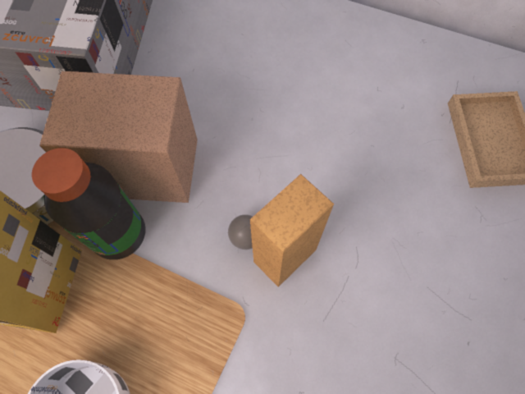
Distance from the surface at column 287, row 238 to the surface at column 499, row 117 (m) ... 0.271 m
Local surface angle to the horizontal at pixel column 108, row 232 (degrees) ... 90 degrees
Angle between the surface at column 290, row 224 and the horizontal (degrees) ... 0 degrees
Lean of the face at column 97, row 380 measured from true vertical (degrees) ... 90 degrees
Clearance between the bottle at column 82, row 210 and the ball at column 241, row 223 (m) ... 0.070 m
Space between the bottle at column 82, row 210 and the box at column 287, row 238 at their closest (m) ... 0.093 m
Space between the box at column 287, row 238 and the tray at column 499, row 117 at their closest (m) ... 0.148 m
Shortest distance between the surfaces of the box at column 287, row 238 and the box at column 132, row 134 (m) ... 0.077 m
